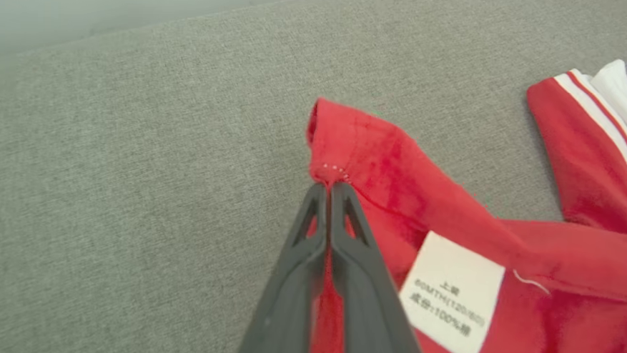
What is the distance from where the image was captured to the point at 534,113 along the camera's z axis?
0.205m

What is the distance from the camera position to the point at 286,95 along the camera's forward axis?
195mm

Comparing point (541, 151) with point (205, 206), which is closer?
point (205, 206)

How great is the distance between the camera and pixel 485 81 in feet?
0.694

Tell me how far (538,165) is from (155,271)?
0.203 metres

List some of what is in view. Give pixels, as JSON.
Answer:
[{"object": "white care label", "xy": [453, 296]}]

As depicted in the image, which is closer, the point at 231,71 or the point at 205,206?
the point at 205,206

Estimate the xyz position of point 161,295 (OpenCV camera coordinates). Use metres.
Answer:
(-0.064, 0.050, 0.150)

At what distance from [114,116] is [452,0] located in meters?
0.234

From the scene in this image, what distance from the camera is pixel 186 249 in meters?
0.158

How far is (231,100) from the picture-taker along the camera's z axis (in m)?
0.191

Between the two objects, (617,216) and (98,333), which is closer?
(98,333)

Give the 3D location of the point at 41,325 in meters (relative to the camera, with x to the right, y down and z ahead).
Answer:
(-0.109, 0.060, 0.143)

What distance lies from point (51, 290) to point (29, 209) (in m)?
0.040

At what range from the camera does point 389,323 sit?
0.207ft

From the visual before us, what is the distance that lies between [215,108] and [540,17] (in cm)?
23.9

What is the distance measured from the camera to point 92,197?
0.537ft

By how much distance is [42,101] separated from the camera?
0.601ft
